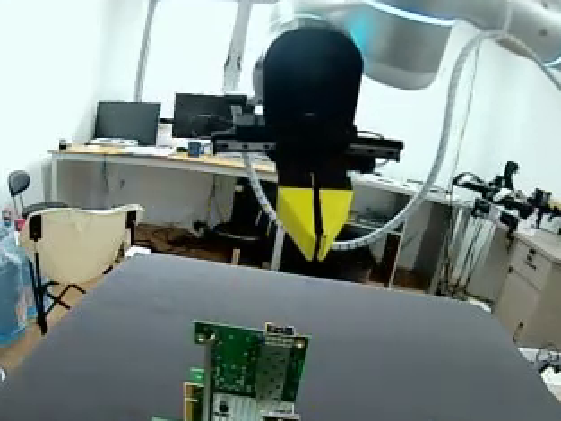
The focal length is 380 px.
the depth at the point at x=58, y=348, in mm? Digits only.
356
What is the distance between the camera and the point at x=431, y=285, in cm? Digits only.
269.8
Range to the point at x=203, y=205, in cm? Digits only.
304.1
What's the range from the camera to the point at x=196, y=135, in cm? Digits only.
273.4
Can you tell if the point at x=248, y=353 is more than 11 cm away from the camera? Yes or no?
yes
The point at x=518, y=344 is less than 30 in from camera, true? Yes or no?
no
